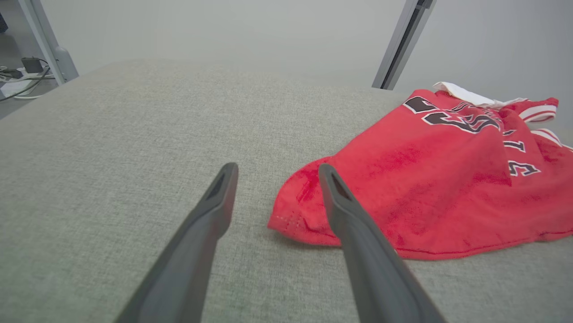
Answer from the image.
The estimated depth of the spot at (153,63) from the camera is 35.3 cm.
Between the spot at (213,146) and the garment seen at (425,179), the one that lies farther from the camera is the spot at (213,146).
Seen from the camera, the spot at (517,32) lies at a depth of 53.7 cm.
